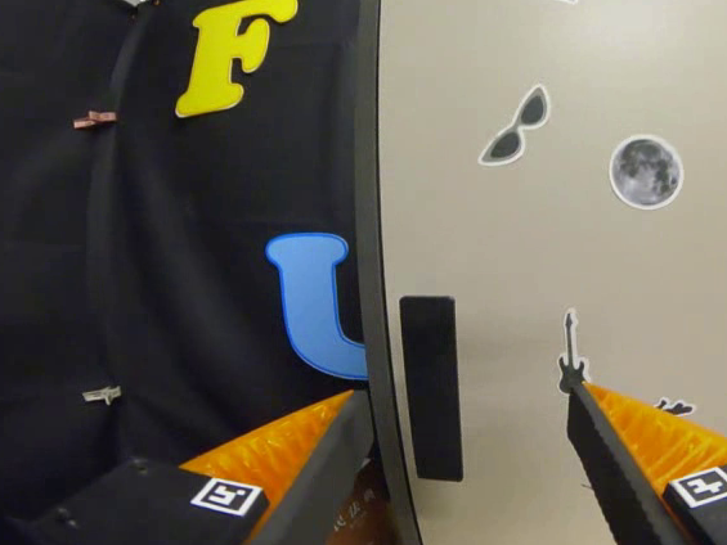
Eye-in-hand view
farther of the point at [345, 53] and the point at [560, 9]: The point at [345, 53]
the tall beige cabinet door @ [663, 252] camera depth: 19.7 cm
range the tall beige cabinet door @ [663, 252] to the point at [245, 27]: 99.0 cm
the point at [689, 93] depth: 17.4 cm
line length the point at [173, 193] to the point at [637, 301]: 90.2 cm
